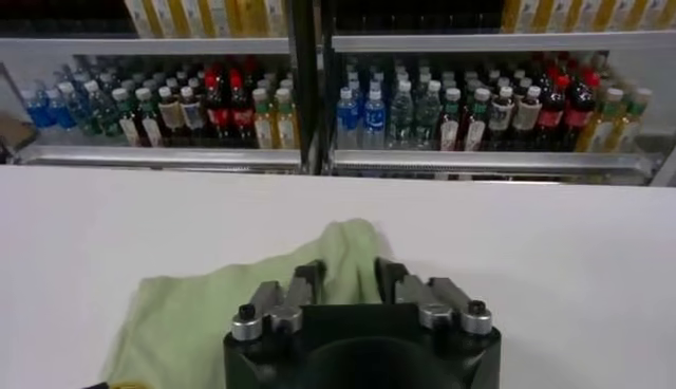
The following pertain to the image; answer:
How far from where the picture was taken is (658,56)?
91.1 centimetres
